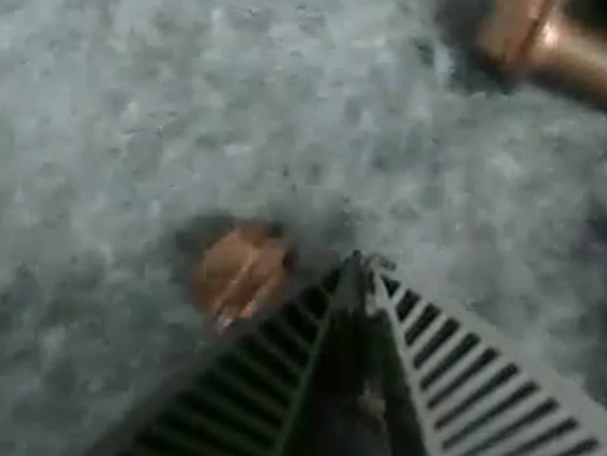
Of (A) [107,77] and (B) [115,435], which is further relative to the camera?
(A) [107,77]

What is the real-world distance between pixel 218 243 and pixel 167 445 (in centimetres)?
4.5

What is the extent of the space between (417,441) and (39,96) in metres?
0.09

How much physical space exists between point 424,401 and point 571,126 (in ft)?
0.20

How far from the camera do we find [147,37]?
0.15 meters

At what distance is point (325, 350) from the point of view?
0.378 ft

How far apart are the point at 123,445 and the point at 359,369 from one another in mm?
39

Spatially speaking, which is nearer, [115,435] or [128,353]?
[115,435]

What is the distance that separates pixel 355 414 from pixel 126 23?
0.08 m

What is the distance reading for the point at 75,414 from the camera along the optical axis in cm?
14.6

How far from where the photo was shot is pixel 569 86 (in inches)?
5.30

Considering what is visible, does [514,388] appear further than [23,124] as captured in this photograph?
No

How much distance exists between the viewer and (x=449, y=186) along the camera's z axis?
0.457 ft

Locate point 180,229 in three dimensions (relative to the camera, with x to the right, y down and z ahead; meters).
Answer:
(-0.020, 0.000, 0.145)

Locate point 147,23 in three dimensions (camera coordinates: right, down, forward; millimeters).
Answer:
(-27, -35, 149)

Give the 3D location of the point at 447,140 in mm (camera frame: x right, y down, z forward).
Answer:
(24, -14, 140)

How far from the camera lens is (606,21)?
0.14 meters

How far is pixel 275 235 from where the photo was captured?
0.14 m

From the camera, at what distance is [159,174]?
0.482 feet

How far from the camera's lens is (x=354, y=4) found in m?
0.14

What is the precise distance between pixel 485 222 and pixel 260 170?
3.8 centimetres
